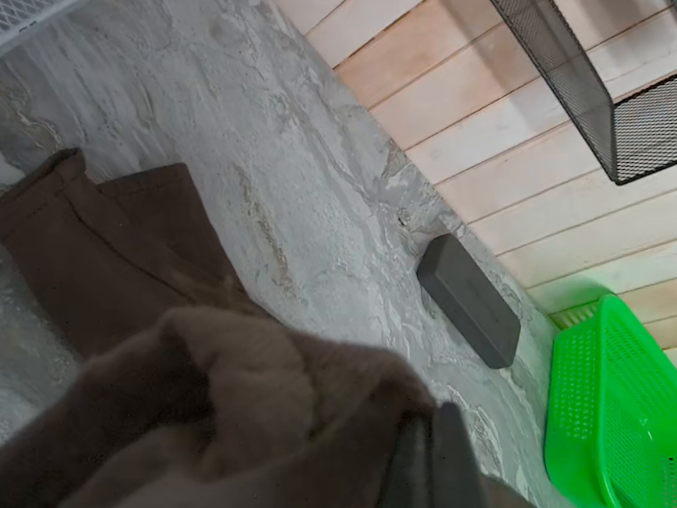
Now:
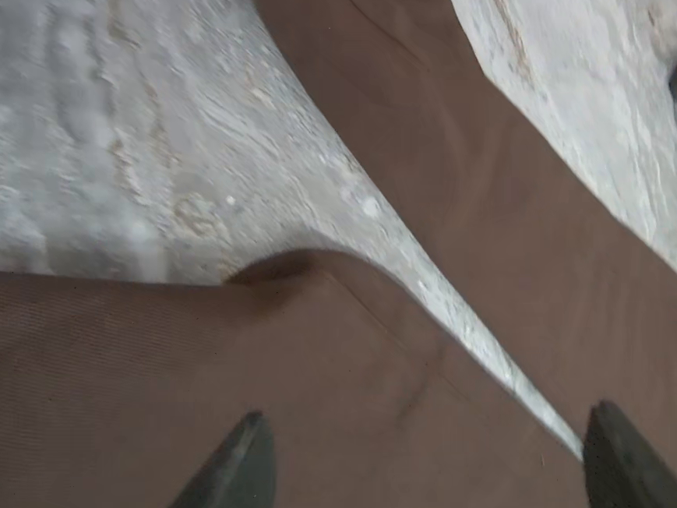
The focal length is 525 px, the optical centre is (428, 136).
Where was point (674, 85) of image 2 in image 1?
[420, 273]
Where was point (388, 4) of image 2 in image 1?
[159, 246]
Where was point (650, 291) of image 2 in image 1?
hidden
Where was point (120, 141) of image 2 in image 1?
out of view
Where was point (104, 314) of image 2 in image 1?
out of view
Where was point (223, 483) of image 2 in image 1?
on the gripper
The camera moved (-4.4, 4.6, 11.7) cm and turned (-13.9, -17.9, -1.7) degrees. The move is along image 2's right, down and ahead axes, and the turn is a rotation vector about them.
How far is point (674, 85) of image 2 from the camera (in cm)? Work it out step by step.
In image 1: (420, 273)
Lens distortion: small, but non-square pixels can throw off triangulation
Depth ≈ 46.5 cm
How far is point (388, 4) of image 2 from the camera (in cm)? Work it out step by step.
In image 1: (159, 246)
Lens distortion: small, but non-square pixels can throw off triangulation
Depth ≈ 32.2 cm
